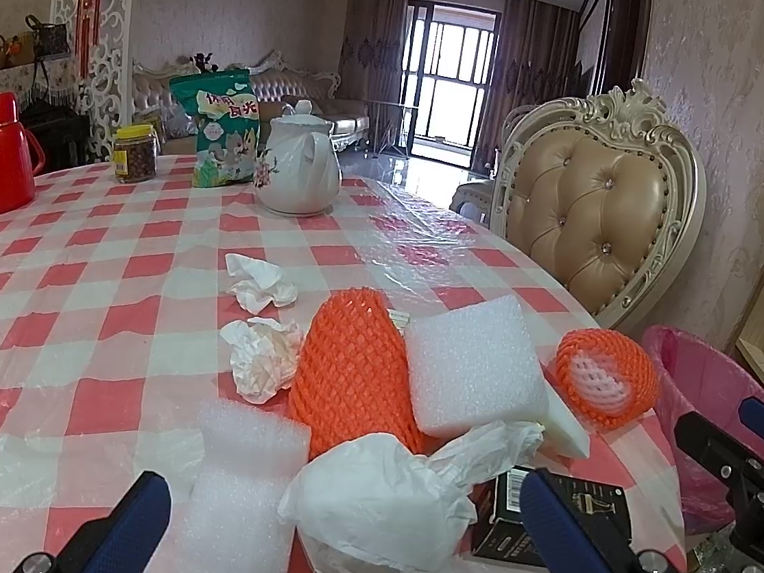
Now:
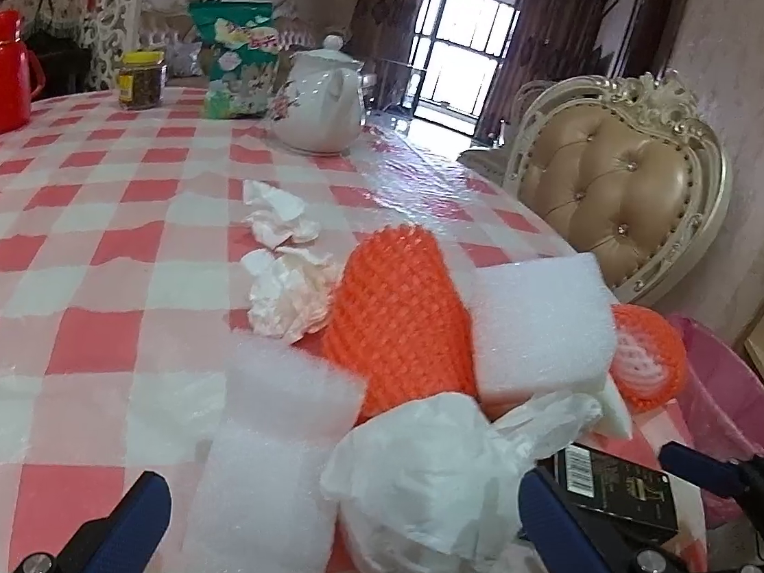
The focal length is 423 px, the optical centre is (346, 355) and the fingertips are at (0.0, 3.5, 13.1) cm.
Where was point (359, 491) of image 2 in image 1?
[301, 517]
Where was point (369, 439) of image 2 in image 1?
[310, 475]
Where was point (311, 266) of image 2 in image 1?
[277, 333]
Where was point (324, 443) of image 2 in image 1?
[283, 480]
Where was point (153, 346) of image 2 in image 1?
[154, 408]
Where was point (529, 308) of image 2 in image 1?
[456, 354]
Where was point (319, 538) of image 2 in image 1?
[279, 555]
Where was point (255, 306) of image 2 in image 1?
[235, 370]
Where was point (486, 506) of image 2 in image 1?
[408, 526]
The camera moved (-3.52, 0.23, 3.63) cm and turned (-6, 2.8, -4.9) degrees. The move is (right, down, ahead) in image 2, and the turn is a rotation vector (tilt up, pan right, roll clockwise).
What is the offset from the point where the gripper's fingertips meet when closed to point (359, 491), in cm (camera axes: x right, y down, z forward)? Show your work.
Match in image 1: (301, 517)
Lens distortion: small
With the camera's turn undone = (301, 517) rotated by (6, -2.8, 4.9) degrees = (270, 464)
Parallax in x = 270 − 359 = -89 px
Pixels from centre = 270 − 346 = -76 px
Depth = (focal length × move right − pixels from centre × move ahead) ÷ parallax = (423 × (-3.52) − (-76) × 3.63) ÷ (-89) = (-1488.96 − (-275.88)) ÷ (-89) = -1213.08 ÷ (-89) = 13.6 cm
Right of the camera = (x − centre x) × depth ÷ focal length = (359 − 346) × 13.6 ÷ 423 = 0.4 cm
Down from the camera = (y − centre y) × depth ÷ focal length = (491 − 355) × 13.6 ÷ 423 = 4.4 cm
Offset = (right, down, depth) − fingertips = (0.4, 4.4, 13.6) − (0.0, 3.5, 13.1) = (0.4, 0.9, 0.5) cm
If I closed now, would that point be between the fingertips? maybe
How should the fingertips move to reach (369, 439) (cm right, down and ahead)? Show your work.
Match in image 1: (310, 475)
Lens distortion: small
With the camera's turn undone = (310, 475) rotated by (6, -2.8, 4.9) degrees = (282, 425)
Parallax in x = 282 − 369 = -87 px
Pixels from centre = 282 − 346 = -64 px
Depth = (focal length × move right − pixels from centre × move ahead) ÷ parallax = (423 × (-3.52) − (-64) × 3.63) ÷ (-87) = (-1488.96 − (-232.32)) ÷ (-87) = -1256.64 ÷ (-87) = 14.4 cm
Right of the camera = (x − centre x) × depth ÷ focal length = (369 − 346) × 14.4 ÷ 423 = 0.8 cm
Down from the camera = (y − centre y) × depth ÷ focal length = (439 − 355) × 14.4 ÷ 423 = 2.9 cm
Offset = (right, down, depth) − fingertips = (0.8, 2.9, 14.4) − (0.0, 3.5, 13.1) = (0.8, -0.6, 1.3) cm
If I closed now, would that point be between the fingertips? no
